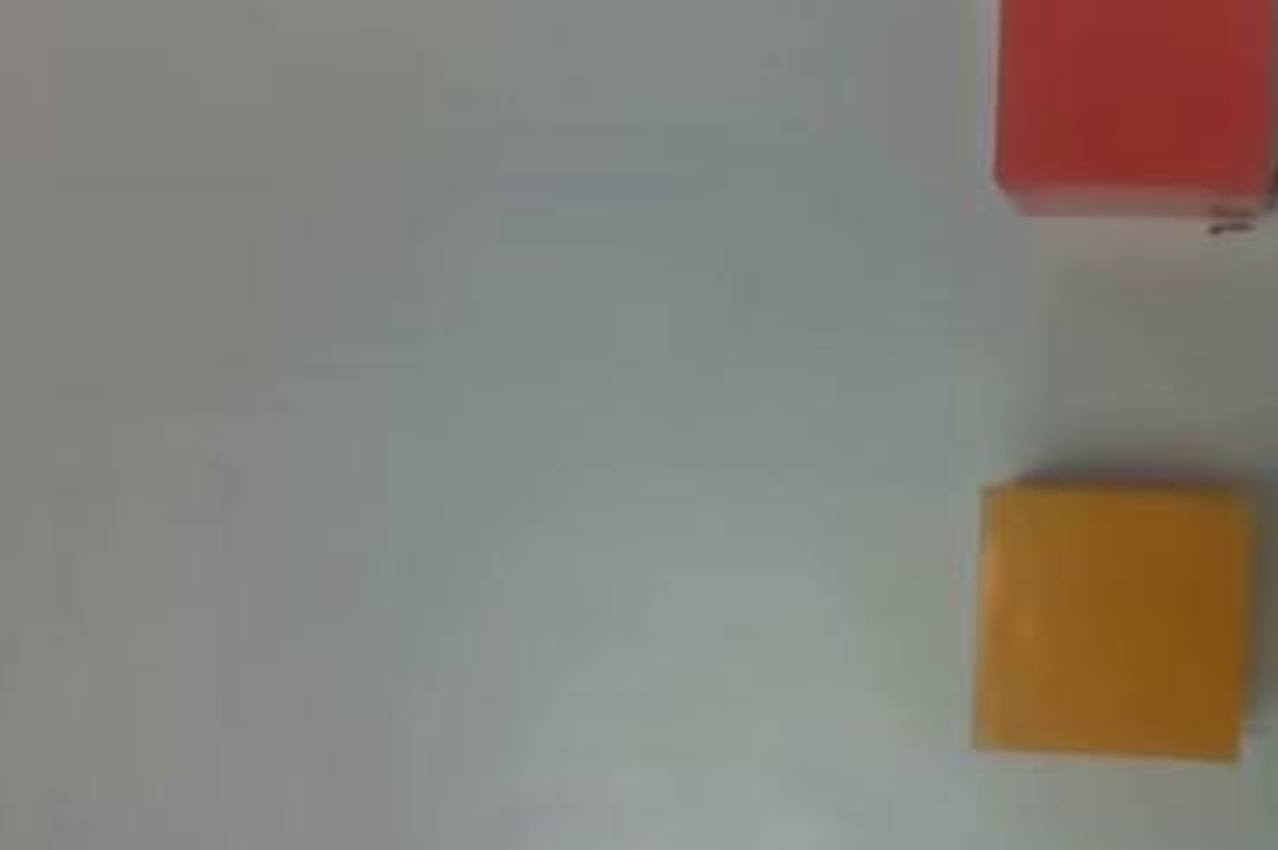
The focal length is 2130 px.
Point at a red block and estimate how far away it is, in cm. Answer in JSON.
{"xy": [1139, 15], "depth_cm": 31.9}
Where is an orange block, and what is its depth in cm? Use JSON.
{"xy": [1115, 585], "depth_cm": 32.0}
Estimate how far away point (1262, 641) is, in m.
0.358
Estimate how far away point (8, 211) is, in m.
0.381
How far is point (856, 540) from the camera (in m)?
0.365
